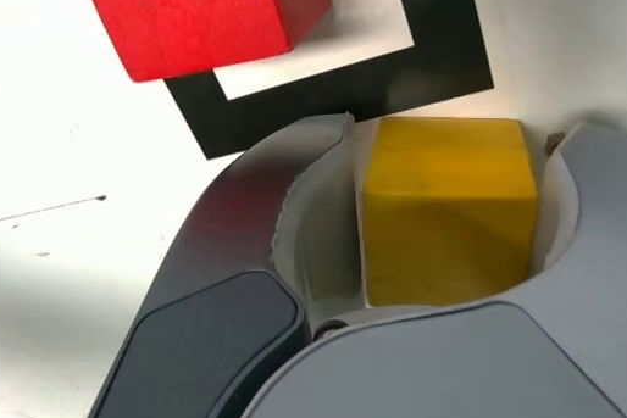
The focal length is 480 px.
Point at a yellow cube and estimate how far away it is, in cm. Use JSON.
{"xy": [448, 189], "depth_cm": 11.1}
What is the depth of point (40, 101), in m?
0.165
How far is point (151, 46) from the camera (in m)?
0.101
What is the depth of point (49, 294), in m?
0.222
